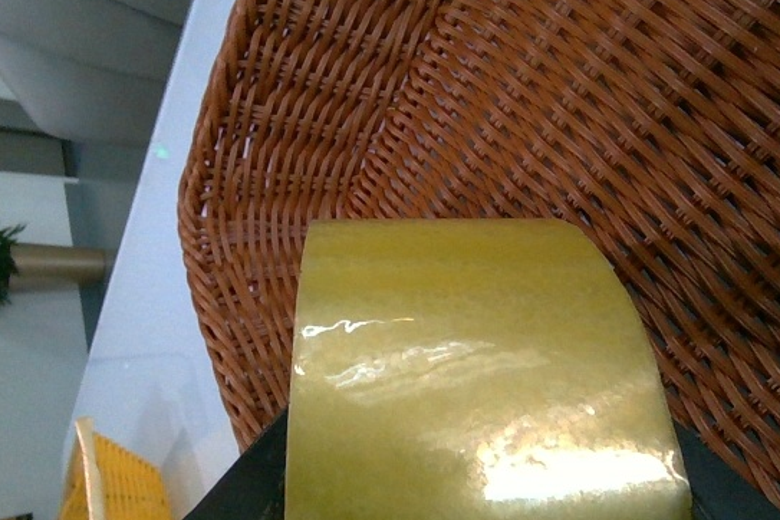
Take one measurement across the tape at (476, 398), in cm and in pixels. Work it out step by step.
True span ~ 4.9 cm
Edges: (289, 409), (667, 409)
Apparent span = 667 - 289 = 378 px
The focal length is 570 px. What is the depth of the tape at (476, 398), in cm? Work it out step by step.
Distance from the camera = focal length * true span / apparent span = 570 * 4.9 / 378 = 7.4 cm
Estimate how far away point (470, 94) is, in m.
0.190
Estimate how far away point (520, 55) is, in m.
0.175
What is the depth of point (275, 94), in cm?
21.2
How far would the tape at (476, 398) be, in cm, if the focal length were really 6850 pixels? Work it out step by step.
Distance from the camera = focal length * true span / apparent span = 6850 * 4.9 / 378 = 88.8 cm
